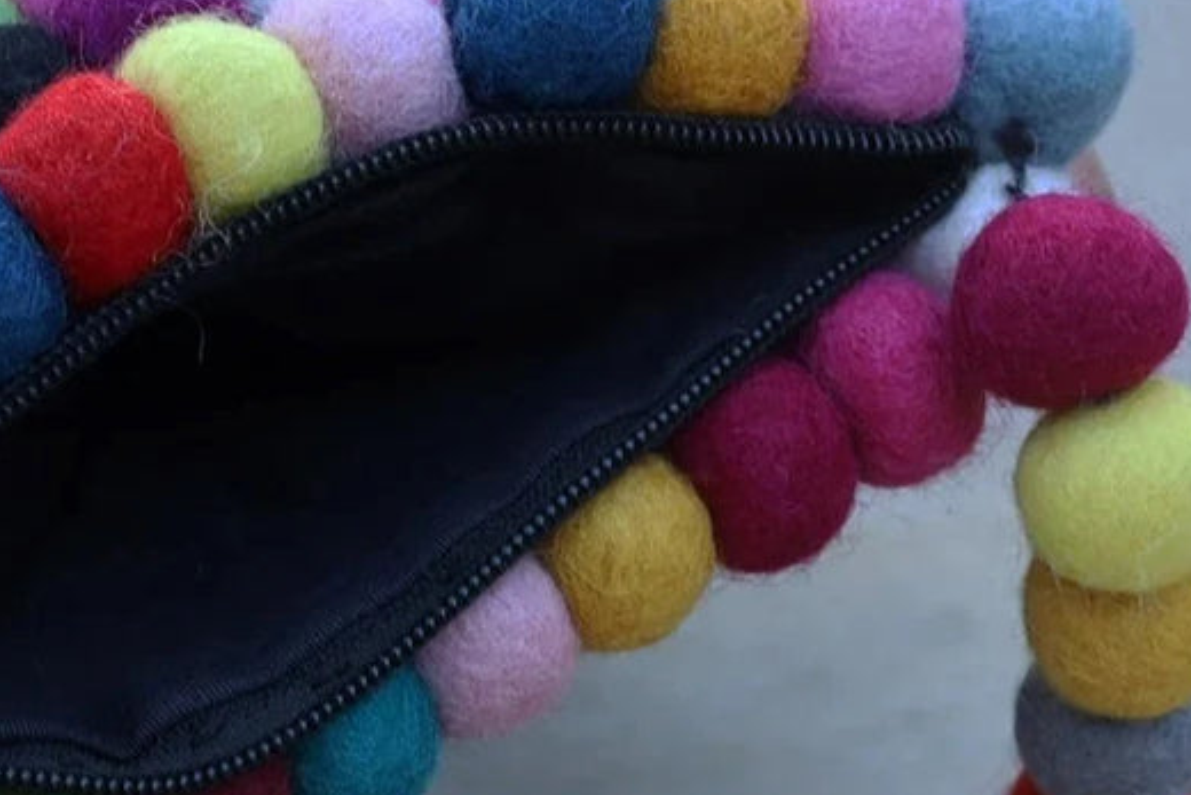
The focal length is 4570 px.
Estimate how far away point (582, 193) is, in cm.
44.5
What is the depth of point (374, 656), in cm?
42.6
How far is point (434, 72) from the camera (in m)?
0.417
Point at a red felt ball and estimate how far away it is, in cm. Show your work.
Pixel: (1066, 303)
Opposite edges: (953, 319), (1187, 285)
Apparent size = sqrt((1187 - 953)^2 + (319 - 285)^2) = 236 px
Actual size ≈ 2.2 cm
Depth = focal length * actual size / apparent size = 4570 * 2.2 / 236 = 42.6 cm
